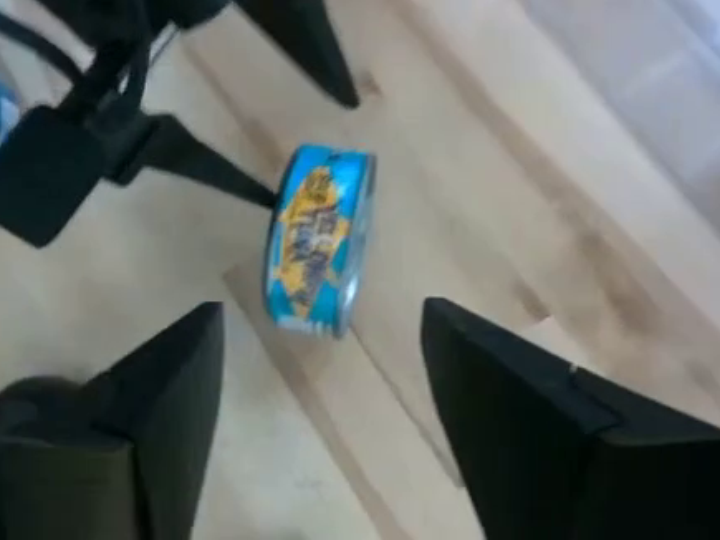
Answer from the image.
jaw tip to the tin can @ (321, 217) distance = 4 inches
